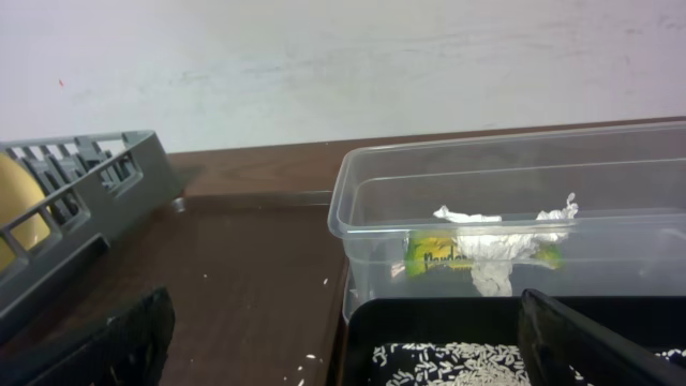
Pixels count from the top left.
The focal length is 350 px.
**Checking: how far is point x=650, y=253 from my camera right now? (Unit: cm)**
The camera is separated from point x=650, y=253 by 21.8 cm.

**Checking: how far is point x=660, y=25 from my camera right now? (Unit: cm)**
The camera is separated from point x=660, y=25 by 46.3 cm.

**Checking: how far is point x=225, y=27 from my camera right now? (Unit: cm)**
The camera is separated from point x=225, y=27 by 56.9 cm.

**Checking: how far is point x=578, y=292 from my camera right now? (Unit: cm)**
The camera is separated from point x=578, y=292 by 24.1 cm.

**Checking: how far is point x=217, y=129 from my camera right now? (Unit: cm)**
The camera is separated from point x=217, y=129 by 66.4 cm.

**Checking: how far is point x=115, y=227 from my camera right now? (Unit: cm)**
The camera is separated from point x=115, y=227 by 43.7 cm.

